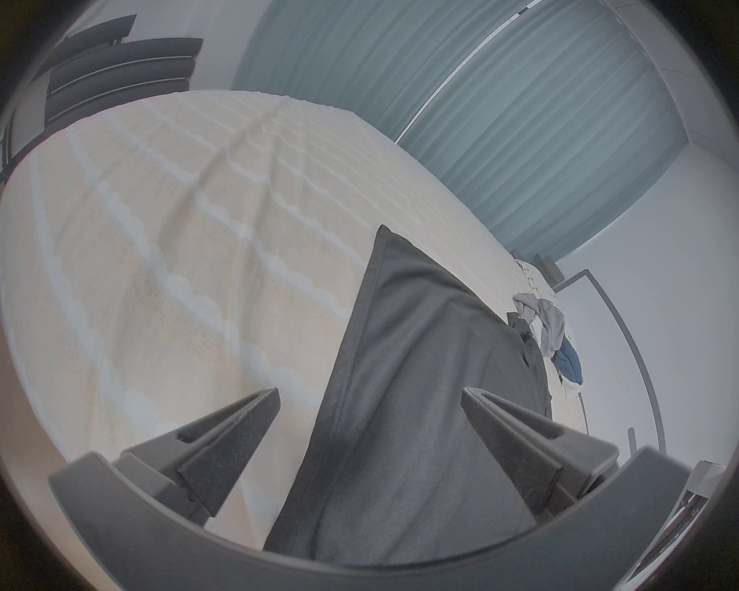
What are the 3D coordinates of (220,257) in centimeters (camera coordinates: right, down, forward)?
(-11.8, -3.0, 13.7)

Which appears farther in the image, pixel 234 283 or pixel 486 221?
pixel 486 221

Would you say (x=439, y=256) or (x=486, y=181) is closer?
(x=439, y=256)

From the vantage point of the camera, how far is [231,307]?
12.6cm

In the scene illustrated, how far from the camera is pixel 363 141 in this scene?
585 mm

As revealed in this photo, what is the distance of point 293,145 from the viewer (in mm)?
297

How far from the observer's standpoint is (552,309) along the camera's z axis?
21.08 inches

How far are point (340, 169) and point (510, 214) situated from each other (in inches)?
61.99

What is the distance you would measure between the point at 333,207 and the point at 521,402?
46.2 cm

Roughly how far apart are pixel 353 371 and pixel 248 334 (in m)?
0.083

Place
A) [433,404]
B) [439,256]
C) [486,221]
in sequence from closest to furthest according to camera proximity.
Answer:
[433,404]
[439,256]
[486,221]

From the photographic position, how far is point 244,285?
0.139 metres

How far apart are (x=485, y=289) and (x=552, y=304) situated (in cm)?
37.4

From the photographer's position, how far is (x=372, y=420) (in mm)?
138

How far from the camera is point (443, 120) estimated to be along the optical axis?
102.4cm

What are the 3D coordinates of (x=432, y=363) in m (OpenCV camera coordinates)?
(0.070, 0.073, 0.206)

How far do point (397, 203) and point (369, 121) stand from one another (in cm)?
128.2

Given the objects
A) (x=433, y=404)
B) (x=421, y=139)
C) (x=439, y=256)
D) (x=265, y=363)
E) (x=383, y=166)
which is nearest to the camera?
(x=265, y=363)

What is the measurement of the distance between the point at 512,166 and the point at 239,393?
177.1 centimetres

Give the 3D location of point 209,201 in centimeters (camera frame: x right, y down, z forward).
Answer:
(-15.2, -9.1, 15.1)

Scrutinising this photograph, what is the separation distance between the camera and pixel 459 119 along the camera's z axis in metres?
0.991

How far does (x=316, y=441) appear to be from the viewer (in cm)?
11.1
